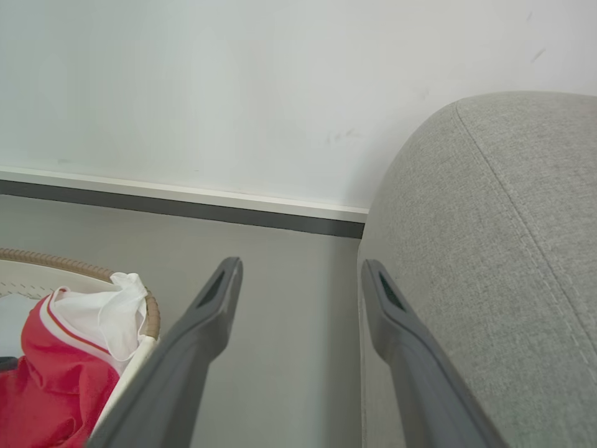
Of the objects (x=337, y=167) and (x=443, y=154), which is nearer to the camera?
(x=443, y=154)

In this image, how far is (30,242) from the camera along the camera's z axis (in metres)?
0.512

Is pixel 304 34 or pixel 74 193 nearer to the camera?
pixel 304 34

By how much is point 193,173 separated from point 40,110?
0.252 meters

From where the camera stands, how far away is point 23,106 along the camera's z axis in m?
0.489

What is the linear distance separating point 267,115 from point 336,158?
12.3cm

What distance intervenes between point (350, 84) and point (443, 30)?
0.122 meters

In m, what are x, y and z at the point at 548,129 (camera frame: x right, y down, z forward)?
(0.167, -0.064, 0.199)

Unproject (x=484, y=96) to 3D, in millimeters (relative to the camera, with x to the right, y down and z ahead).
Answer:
(166, -114, 272)

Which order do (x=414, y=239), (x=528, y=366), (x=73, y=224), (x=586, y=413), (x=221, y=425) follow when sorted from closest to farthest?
(x=586, y=413)
(x=528, y=366)
(x=414, y=239)
(x=221, y=425)
(x=73, y=224)

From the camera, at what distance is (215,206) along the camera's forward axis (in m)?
0.581

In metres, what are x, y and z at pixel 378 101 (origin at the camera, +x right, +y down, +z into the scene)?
(0.110, -0.168, 0.428)

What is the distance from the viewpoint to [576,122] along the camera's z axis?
0.655 ft

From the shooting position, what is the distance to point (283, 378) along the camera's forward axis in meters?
0.393

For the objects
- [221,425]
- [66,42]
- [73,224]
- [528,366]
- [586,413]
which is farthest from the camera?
[73,224]

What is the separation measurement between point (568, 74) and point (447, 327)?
0.419m

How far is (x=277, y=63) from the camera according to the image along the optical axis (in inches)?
16.19

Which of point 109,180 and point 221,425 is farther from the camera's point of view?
point 109,180

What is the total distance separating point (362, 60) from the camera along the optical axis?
1.301 feet

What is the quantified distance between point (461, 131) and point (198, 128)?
1.255 ft

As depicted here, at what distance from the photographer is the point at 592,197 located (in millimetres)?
148

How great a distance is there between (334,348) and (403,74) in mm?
383

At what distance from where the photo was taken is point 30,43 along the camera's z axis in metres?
0.424
